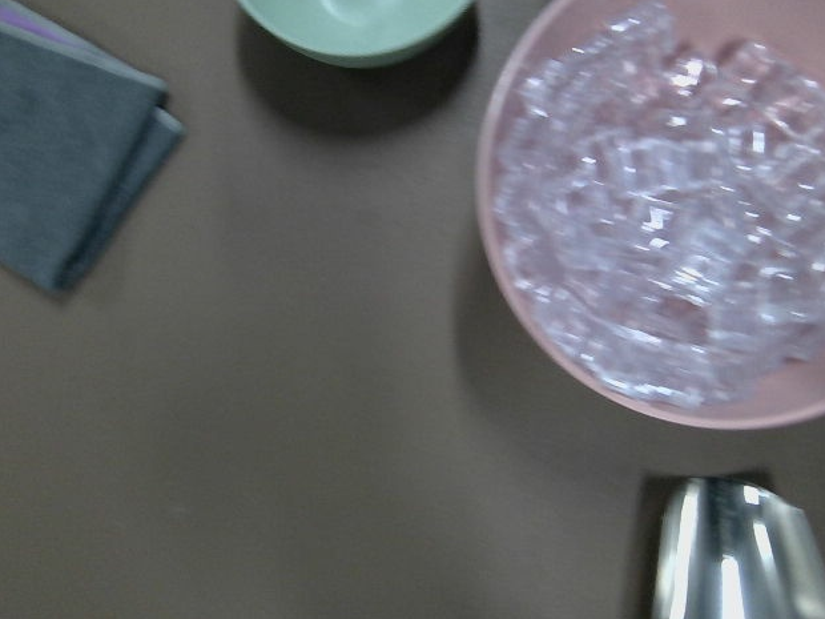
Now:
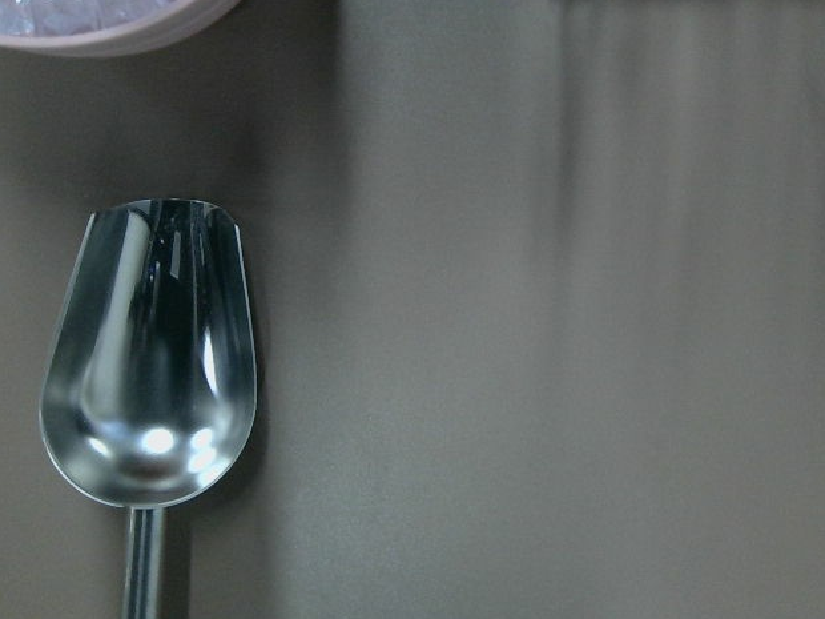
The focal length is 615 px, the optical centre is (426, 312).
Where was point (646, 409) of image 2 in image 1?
out of view
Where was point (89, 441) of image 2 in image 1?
out of view
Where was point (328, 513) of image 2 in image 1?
out of view
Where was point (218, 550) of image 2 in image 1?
out of view
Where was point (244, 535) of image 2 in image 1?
out of view
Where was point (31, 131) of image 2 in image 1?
[535, 414]
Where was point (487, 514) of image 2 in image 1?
out of view
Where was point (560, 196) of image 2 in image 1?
out of view
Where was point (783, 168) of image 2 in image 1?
out of view
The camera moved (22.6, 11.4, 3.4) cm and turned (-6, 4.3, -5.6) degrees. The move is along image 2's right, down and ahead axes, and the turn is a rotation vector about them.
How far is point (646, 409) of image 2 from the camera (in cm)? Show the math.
Same point in image 1: out of view, so can't triangulate
Depth by eye ≈ 34.3 cm
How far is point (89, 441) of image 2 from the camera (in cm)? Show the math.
Same point in image 1: out of view, so can't triangulate
Depth by eye ≈ 28.1 cm
